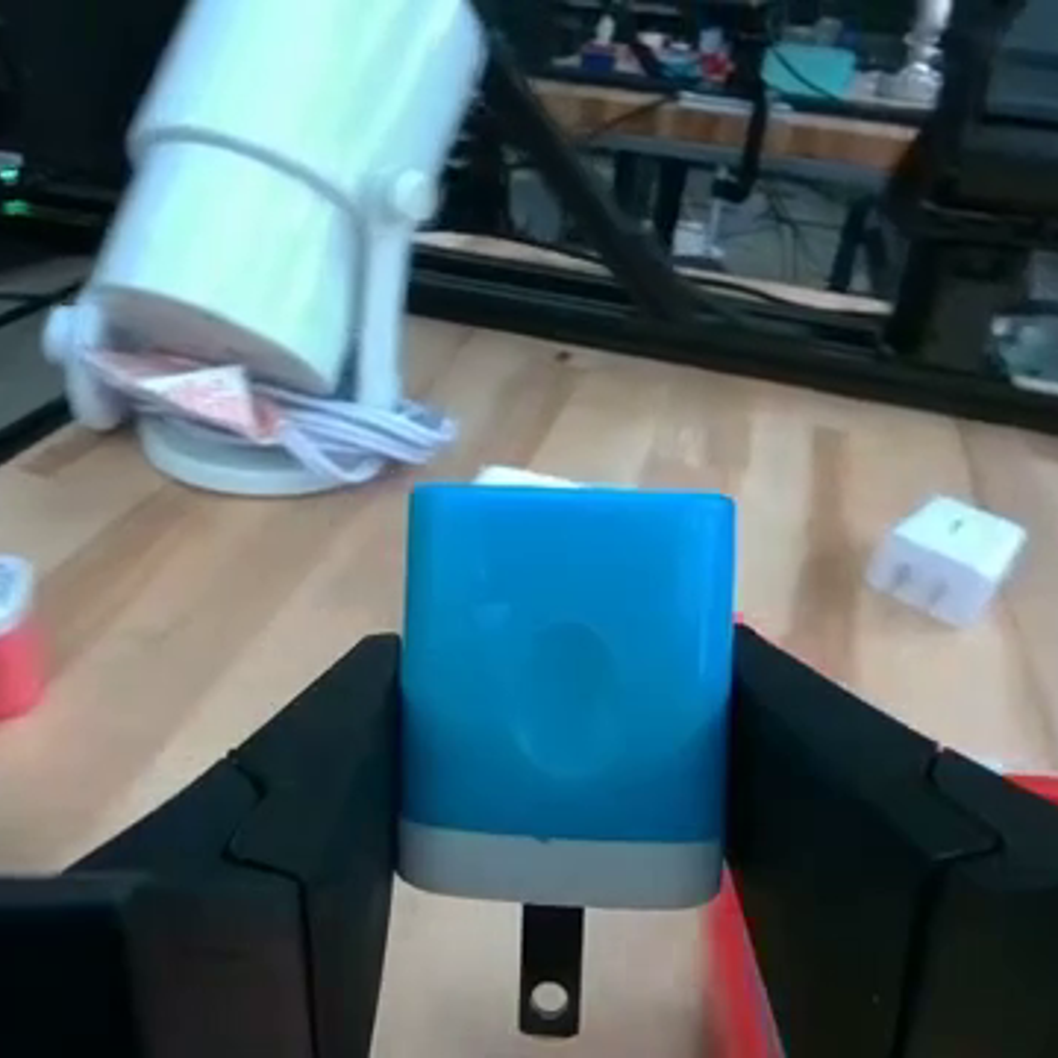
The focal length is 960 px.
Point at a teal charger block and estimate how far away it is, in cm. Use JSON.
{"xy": [568, 683], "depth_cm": 8.9}
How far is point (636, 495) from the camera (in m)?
0.089
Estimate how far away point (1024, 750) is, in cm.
27.4
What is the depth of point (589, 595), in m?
0.089
